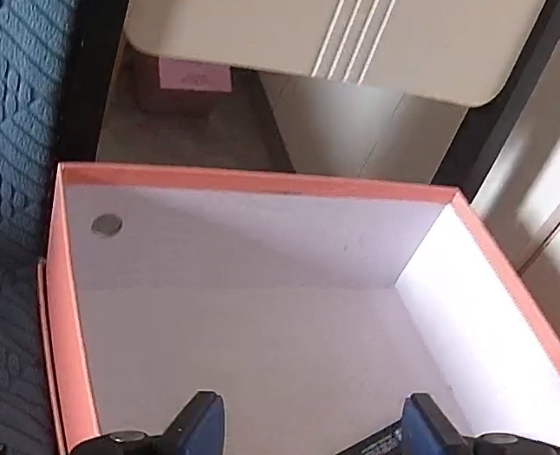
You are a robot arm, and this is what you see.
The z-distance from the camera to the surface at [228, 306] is 20.3 inches.
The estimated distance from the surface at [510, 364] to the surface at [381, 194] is 6.5 inches.
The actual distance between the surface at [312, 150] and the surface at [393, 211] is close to 26.2 inches.
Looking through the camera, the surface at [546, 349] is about 16.8 inches away.
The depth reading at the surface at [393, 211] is 20.8 inches.
